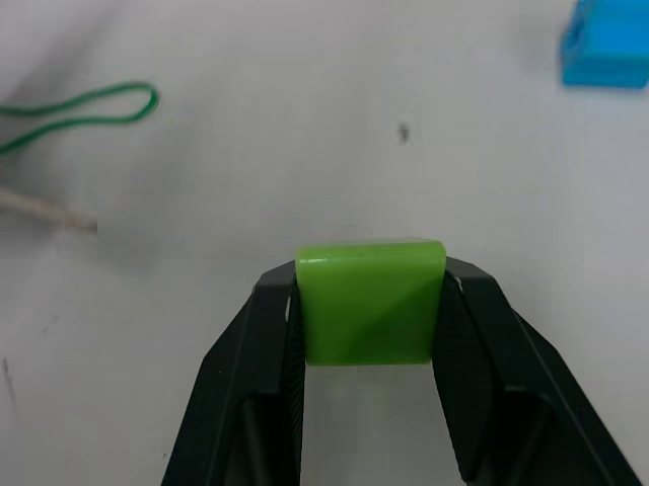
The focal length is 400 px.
**Identify whichever of the spot at pixel x=549, y=32 and the lime green wedge near x=369, y=302 lies farther from the camera.**
spot at pixel x=549, y=32

**Which object, the spot at pixel x=430, y=292 or the spot at pixel x=594, y=66, has more distance to the camera?**
spot at pixel x=594, y=66

**Answer this for the image: the spot at pixel x=514, y=42 closer to the camera than the spot at pixel x=318, y=284?**
No

**What distance separates the spot at pixel x=197, y=406 from the camera in cm? Just the number.**
5.9

